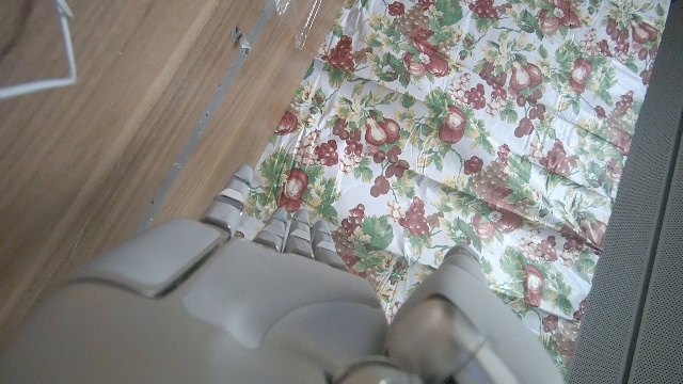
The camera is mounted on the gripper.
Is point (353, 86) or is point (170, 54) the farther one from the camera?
Point (353, 86) is deeper.
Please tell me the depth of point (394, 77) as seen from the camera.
57.9 cm.
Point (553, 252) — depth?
About 62.5 cm.
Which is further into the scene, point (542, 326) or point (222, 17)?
Point (542, 326) is further.
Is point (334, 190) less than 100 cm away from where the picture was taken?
yes
